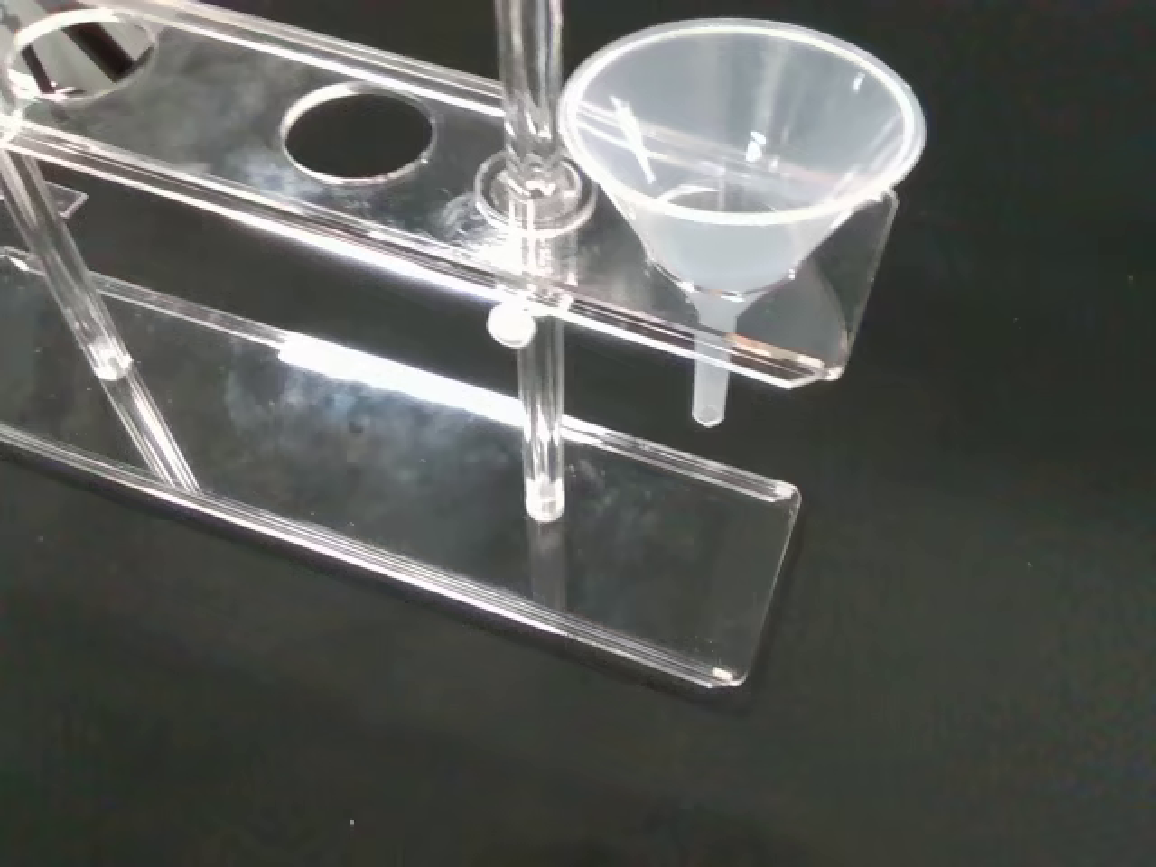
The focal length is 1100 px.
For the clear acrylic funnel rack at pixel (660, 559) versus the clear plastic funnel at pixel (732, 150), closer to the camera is the clear plastic funnel.
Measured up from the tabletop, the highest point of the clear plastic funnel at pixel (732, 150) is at 22 centimeters.
